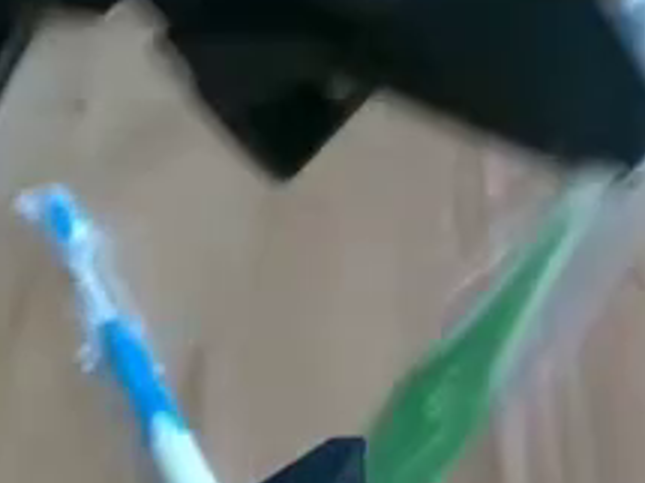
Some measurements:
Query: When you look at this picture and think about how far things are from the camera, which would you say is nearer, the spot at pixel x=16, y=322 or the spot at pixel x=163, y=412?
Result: the spot at pixel x=163, y=412
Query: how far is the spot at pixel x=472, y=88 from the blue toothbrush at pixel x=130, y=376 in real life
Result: 235 mm
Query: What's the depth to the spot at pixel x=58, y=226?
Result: 401 mm
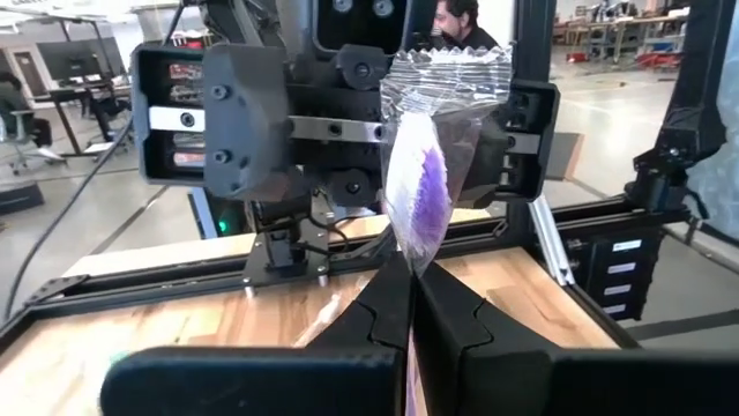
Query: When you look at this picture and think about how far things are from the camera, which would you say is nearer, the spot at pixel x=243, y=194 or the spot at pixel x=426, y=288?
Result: the spot at pixel x=426, y=288
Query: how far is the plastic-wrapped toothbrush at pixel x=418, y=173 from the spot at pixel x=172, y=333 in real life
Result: 493 mm
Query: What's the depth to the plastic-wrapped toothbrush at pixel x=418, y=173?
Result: 98 mm
